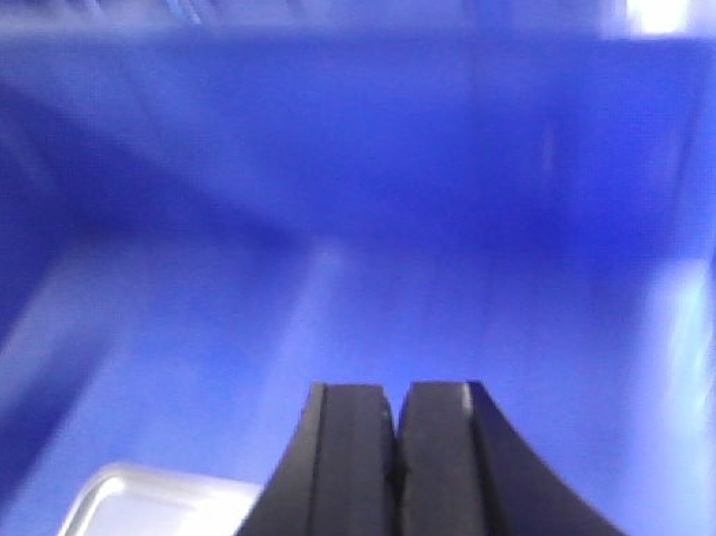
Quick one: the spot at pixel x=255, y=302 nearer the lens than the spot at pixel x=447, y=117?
No
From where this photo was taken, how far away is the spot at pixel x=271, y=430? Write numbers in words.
Thirty-eight centimetres
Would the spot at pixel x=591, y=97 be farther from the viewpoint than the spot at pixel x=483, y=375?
No
